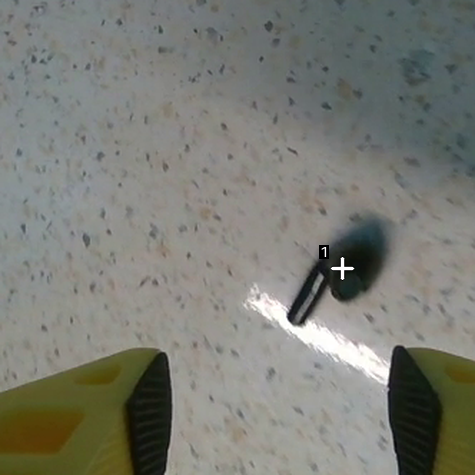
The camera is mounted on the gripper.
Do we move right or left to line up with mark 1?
To grasp mark 1, the jaws have to slide right.
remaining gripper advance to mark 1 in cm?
Measured along the approach axis, the fingertips are short of mark 1 by 4.3 centimetres.
